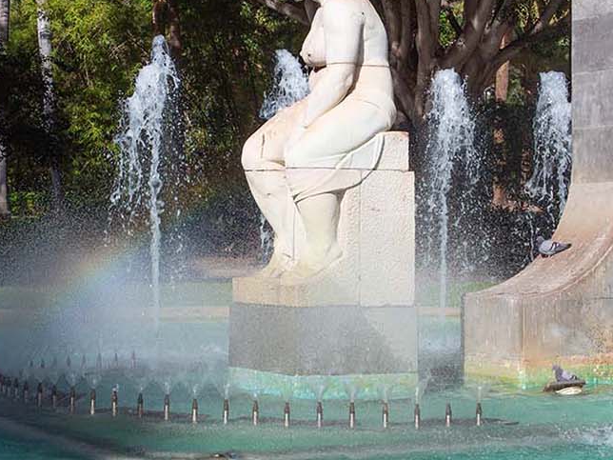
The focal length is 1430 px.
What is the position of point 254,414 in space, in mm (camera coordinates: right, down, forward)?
(-323, 1142, 8887)

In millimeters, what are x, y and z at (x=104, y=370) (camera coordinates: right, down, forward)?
(-1678, 1160, 11828)

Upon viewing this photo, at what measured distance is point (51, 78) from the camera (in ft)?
124

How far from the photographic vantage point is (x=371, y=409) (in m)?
9.82

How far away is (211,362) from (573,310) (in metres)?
3.14

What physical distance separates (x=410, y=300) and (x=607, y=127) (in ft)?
10.3

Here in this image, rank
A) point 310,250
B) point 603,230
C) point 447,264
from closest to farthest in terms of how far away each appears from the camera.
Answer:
point 310,250 < point 603,230 < point 447,264

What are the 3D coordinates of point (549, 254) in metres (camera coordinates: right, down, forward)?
(2.13, 0.21, 12.63)

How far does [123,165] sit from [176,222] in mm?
6035

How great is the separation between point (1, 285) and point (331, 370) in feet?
43.2

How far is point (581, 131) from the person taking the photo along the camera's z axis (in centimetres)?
1286

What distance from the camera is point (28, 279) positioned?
2384cm

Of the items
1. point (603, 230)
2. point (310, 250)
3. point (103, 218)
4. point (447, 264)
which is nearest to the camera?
point (310, 250)

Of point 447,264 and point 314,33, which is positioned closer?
point 314,33

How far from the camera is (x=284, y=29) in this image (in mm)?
39197

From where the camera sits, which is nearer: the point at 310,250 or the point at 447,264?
the point at 310,250

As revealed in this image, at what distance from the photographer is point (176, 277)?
2576cm

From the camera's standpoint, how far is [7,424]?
8824 millimetres

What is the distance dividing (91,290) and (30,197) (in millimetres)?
25256

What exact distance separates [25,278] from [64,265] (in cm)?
371

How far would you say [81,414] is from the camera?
362 inches

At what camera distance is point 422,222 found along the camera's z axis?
3242cm
